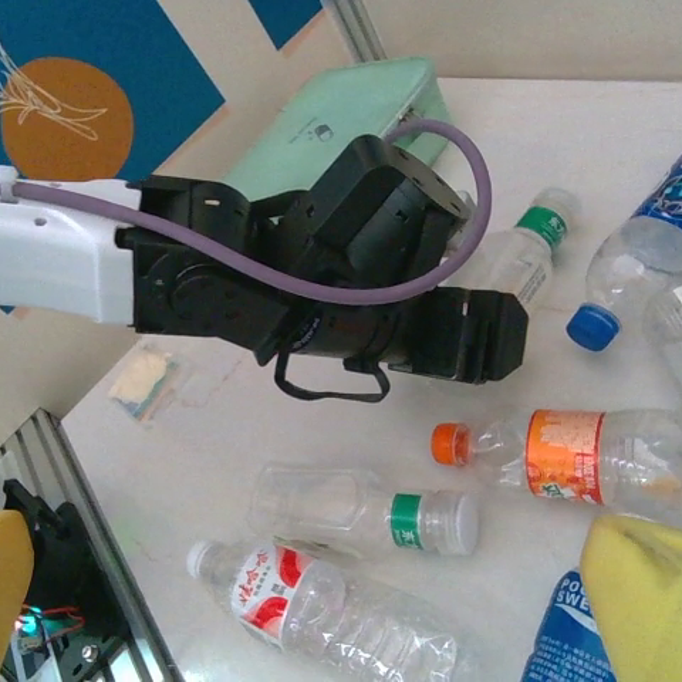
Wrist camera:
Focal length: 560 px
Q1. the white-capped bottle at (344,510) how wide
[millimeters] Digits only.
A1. 57

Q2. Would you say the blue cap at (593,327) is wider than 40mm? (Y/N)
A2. N

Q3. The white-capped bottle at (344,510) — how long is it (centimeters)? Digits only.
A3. 16.9

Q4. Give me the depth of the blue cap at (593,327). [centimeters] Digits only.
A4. 38.4

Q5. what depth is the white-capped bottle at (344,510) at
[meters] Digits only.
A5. 0.381

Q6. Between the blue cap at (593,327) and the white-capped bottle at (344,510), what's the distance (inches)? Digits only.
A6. 8.4

